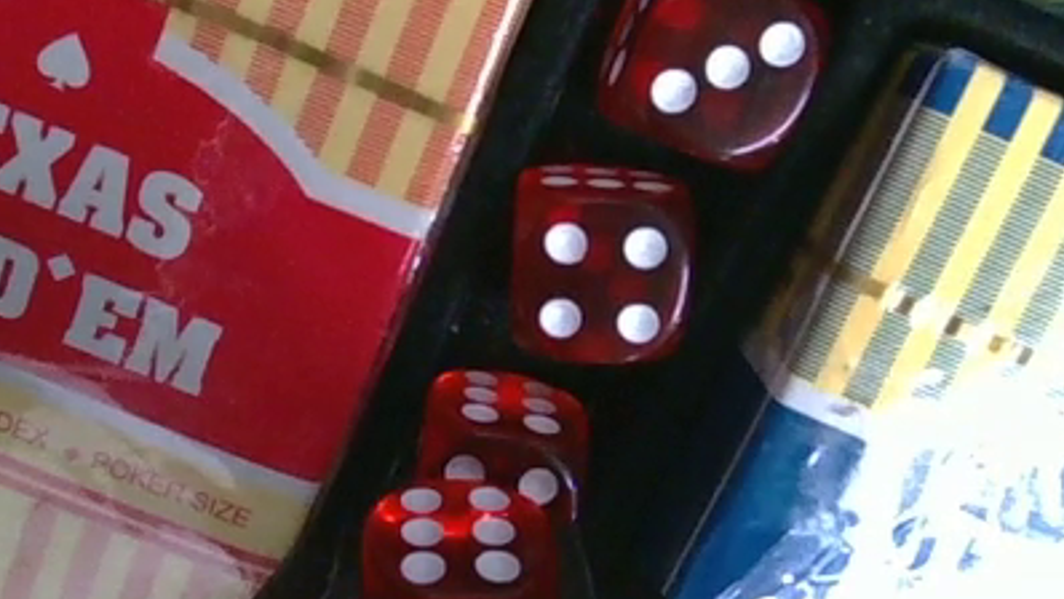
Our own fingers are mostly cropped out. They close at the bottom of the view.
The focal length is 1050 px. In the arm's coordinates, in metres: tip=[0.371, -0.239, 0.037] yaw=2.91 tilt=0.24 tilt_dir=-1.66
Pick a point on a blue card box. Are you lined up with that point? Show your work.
Blue card box: pixel (998, 477)
Where the gripper would land: (462, 593)
Gap right in the image ≈ 0.045 m
Gap up in the image ≈ 0.013 m
Image right, in the arm's axes = (cos(yaw), sin(yaw)) = (cos(2.91), sin(2.91)) = (-0.973, 0.230)
Image up, in the arm's axes = (-sin(yaw), cos(yaw)) = (-0.230, -0.973)
Move = gap right × image right + gap up × image up = 0.045 × (-0.973, 0.230) + 0.013 × (-0.230, -0.973) = (-0.047, -0.002) m
New position = tip + move = (0.371, -0.239) + (-0.047, -0.002) = (0.324, -0.241) m
Length of the move = √((-0.047)² + (-0.002)²) = 0.047 m
Lined up (within 0.02 m)? 0.047 ≥ 0.02, so no
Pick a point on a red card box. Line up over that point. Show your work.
Red card box: pixel (65, 159)
Where the gripper would land: (462, 593)
Gap right in the image ≈ -0.033 m
Gap up in the image ≈ 0.040 m
Image right, in the arm's axes = (cos(yaw), sin(yaw)) = (cos(2.91), sin(2.91)) = (-0.973, 0.230)
Image up, in the arm's axes = (-sin(yaw), cos(yaw)) = (-0.230, -0.973)
Move = gap right × image right + gap up × image up = -0.033 × (-0.973, 0.230) + 0.040 × (-0.230, -0.973) = (0.023, -0.047) m
New position = tip + move = (0.371, -0.239) + (0.023, -0.047) = (0.394, -0.286) m
Length of the move = √(0.023² + (-0.047)²) = 0.052 m
Already lined up (within 0.02 m)? 0.052 ≥ 0.02, so no
